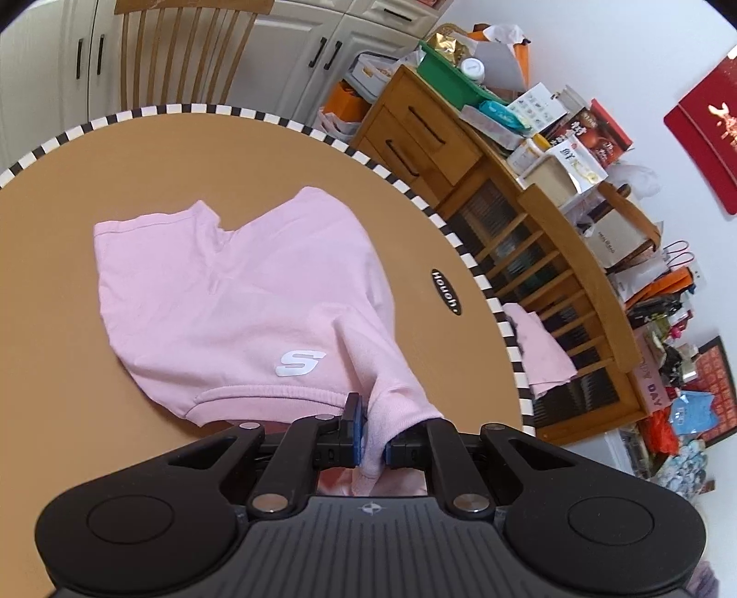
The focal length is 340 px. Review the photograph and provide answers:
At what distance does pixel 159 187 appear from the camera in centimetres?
33.9

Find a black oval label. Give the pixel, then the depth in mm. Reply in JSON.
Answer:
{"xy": [445, 291], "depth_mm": 490}

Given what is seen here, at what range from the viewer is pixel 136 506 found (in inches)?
1.88

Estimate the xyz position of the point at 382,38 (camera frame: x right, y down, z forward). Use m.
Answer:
(0.015, -1.109, 1.059)

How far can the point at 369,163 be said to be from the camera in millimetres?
562

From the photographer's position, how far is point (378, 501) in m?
0.060

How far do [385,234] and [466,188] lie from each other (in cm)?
50.1

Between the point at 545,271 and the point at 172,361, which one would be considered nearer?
the point at 172,361

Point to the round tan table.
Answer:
(55, 221)

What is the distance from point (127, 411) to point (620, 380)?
1083mm

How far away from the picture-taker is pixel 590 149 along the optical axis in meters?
0.706

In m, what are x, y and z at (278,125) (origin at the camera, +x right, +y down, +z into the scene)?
(-0.167, -0.317, 0.500)

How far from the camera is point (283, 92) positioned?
110.0 centimetres

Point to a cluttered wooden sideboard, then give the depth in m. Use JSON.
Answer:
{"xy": [438, 138], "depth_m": 0.855}

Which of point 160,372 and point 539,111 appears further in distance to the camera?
point 539,111

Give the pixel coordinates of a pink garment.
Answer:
[240, 294]

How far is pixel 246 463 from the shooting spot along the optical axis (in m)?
0.077

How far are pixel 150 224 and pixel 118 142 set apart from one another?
18.4 centimetres

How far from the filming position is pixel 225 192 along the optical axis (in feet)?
1.260

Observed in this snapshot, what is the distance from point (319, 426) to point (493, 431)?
2.03 inches

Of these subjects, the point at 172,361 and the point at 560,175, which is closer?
the point at 172,361

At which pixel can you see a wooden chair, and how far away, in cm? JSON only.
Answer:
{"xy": [580, 275], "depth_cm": 66.5}
